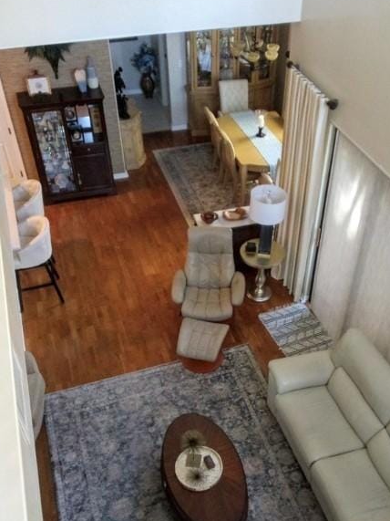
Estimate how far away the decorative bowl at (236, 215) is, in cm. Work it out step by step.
Edges: (222, 216), (247, 212)
Actual size ≈ 30.3 cm
Apparent size = √((247 − 222)² + (216 − 212)²) = 25 px
Focal length ≈ 540 px
Depth = focal length × actual size / apparent size = 540 × 30.3 / 25 = 654.5 cm
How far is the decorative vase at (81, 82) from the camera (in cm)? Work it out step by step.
Edges: (79, 68), (82, 93)
Actual size ≈ 33.8 cm
Apparent size = √((82 − 79)² + (93 − 68)²) = 25 px
Depth = focal length × actual size / apparent size = 540 × 33.8 / 25 = 730.1 cm
